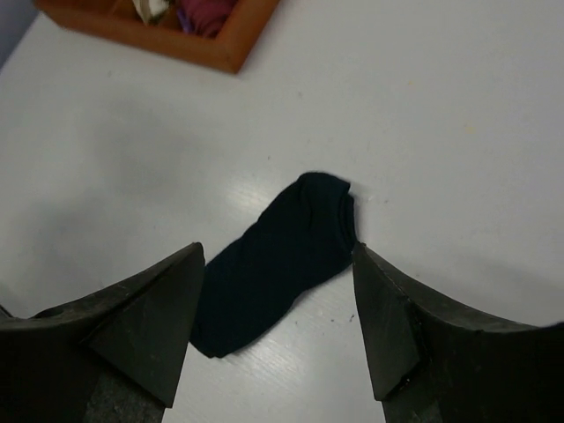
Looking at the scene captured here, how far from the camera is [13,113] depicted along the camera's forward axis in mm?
498

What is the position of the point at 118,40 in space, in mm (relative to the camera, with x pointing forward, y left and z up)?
(465, 231, 228)

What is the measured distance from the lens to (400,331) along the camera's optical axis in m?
0.08

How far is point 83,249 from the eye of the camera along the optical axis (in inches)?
15.23

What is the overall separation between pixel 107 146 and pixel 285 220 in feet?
0.85

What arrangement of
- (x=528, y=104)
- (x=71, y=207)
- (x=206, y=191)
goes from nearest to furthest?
(x=528, y=104), (x=206, y=191), (x=71, y=207)

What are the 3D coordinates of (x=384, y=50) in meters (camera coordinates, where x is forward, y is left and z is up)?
(0.348, -0.096, 0.161)

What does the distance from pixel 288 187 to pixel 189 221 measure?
0.371 feet

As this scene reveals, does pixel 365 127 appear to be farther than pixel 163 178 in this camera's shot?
No

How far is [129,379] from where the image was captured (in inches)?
3.30

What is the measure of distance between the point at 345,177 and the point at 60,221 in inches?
13.40

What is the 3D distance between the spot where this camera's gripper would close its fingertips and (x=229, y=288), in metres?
0.18

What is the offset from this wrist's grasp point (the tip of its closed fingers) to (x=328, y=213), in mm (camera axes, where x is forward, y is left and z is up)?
(145, -38, 15)

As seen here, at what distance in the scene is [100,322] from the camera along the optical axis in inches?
2.82

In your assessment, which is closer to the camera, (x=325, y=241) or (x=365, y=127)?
(x=325, y=241)

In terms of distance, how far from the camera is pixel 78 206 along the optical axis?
1.337 ft

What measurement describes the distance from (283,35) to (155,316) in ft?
1.22

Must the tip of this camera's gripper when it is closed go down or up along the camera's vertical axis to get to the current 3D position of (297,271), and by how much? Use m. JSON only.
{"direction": "down", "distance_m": 0.035}

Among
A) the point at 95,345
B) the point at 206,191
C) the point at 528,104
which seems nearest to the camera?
the point at 95,345

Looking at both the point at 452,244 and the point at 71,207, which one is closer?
the point at 452,244

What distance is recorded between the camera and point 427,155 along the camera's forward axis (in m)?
0.30

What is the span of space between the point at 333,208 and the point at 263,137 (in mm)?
119

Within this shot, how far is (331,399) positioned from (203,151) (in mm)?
270

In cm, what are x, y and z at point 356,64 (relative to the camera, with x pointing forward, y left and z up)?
(35.2, -6.9, 14.8)

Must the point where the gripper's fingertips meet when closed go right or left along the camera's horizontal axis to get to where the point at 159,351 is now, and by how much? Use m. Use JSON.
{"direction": "left", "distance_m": 0.033}

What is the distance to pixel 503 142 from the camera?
28.8 centimetres

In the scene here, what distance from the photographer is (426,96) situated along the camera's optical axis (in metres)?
0.32
